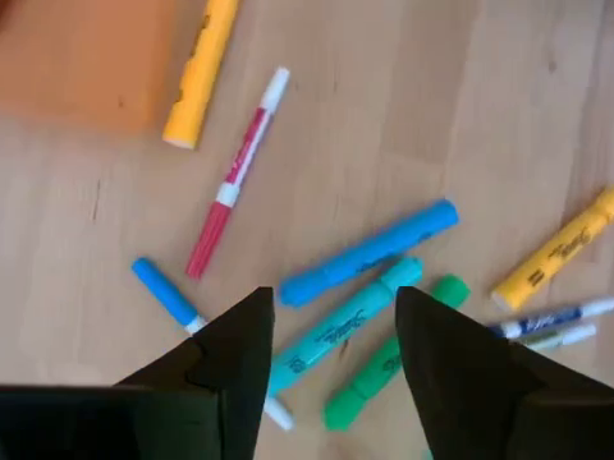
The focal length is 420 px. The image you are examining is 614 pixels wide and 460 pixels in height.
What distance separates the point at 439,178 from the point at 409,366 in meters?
0.215

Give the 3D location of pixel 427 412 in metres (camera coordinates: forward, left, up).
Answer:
(0.074, -0.021, -0.032)

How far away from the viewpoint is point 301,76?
0.835 feet

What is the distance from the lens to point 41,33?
0.722 ft

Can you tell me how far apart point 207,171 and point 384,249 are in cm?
11.5

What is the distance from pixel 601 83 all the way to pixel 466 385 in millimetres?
331

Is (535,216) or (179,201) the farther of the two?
(535,216)

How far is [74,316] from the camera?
0.225 metres

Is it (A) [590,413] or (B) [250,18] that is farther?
(B) [250,18]

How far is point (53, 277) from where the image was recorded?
0.222 m

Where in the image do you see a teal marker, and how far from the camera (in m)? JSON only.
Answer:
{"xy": [344, 325], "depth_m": 0.245}

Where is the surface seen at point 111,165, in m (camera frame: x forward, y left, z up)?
(0.229, 0.111, 0.037)

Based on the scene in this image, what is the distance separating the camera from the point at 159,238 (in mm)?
235

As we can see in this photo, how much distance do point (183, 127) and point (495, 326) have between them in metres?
0.236

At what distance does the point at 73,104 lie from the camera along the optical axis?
0.224m

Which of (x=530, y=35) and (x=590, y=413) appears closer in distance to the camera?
(x=590, y=413)

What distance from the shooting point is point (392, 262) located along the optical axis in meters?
0.267

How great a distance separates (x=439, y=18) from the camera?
27.5 centimetres
